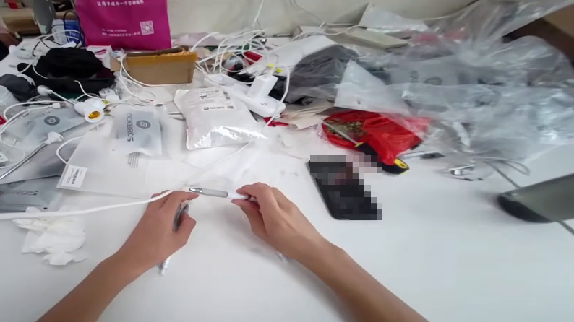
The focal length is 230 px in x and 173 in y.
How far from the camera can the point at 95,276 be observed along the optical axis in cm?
19.8

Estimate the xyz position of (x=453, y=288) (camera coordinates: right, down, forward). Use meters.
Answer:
(0.238, 0.267, 0.470)

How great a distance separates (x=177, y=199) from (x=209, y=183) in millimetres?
110

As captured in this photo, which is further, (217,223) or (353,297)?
(217,223)

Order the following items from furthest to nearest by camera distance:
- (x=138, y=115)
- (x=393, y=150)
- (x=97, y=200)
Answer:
(x=393, y=150)
(x=138, y=115)
(x=97, y=200)

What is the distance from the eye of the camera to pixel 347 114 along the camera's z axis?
63.4 centimetres

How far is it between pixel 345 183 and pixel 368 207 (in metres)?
0.07

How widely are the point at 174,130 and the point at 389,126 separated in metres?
0.43

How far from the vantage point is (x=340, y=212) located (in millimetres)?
468

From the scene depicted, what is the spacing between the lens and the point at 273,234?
0.30m

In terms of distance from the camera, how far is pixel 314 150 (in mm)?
578

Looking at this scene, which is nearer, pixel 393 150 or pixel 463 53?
pixel 393 150

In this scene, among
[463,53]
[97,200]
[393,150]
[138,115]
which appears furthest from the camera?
[463,53]

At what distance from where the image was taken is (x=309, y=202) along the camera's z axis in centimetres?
46.4

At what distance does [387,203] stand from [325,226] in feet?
0.42

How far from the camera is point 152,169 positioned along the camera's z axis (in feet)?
1.25

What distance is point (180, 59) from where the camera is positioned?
54.7 cm

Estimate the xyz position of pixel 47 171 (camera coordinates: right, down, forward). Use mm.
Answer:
(-392, 17, 266)

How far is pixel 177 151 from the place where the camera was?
1.424ft

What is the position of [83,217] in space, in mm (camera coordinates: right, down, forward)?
(-310, 117, 263)

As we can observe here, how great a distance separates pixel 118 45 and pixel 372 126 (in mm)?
804

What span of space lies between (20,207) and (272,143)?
512mm

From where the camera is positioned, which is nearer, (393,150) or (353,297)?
(353,297)
